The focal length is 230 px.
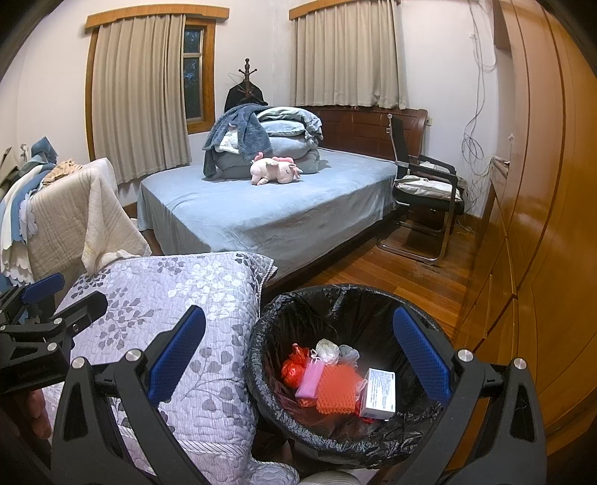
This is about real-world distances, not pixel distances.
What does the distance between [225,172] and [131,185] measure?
1.478 metres

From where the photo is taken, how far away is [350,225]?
52.69 inches

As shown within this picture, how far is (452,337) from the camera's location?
2.734 ft

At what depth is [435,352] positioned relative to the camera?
0.074m

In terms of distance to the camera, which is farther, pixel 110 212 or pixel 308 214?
pixel 308 214

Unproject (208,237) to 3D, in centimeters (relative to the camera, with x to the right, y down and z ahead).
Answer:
(-33.8, -3.0, 79.5)

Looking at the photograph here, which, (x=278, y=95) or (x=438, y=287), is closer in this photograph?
(x=438, y=287)

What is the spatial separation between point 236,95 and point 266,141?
1699 millimetres

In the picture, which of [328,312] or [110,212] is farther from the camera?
[110,212]

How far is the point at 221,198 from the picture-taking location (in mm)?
1096

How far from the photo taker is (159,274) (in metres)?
0.509

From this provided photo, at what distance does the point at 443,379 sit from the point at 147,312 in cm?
52.1

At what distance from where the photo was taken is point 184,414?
0.748 feet

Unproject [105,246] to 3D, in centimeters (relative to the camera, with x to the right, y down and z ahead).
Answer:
(-65.9, 0.6, 56.2)

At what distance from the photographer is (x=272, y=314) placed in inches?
14.60

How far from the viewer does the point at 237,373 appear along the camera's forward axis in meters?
0.311

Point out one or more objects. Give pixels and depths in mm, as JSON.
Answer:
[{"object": "lined trash bin", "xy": [261, 332], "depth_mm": 336}]

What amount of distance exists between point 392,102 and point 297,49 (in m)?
1.485
